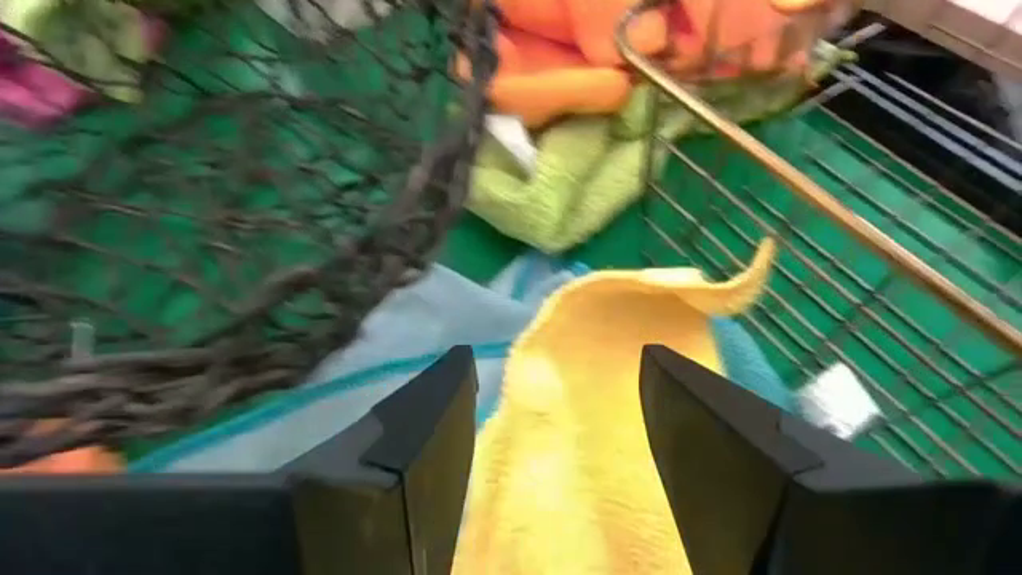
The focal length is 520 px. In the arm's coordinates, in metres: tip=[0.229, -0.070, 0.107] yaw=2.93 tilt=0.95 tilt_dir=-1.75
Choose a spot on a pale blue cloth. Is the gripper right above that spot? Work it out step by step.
Pale blue cloth: pixel (368, 376)
Going straight down, the gripper lands at: (549, 497)
Gap right in the picture ≈ -0.069 m
Gap up in the picture ≈ 0.037 m
Picture right, in the arm's axes = (cos(yaw), sin(yaw)) = (cos(2.93), sin(2.93)) = (-0.978, 0.210)
Picture up, in the arm's axes = (-sin(yaw), cos(yaw)) = (-0.210, -0.978)
Move = gap right * picture right + gap up * picture up = -0.069 * (-0.978, 0.210) + 0.037 * (-0.210, -0.978) = (0.060, -0.051) m
New position = tip + move = (0.229, -0.070) + (0.060, -0.051) = (0.289, -0.121) m
Length of the move = sqrt(0.060^2 + (-0.051)^2) = 0.079 m
Lined up (within 0.02 m)? 0.079 >= 0.02, so no
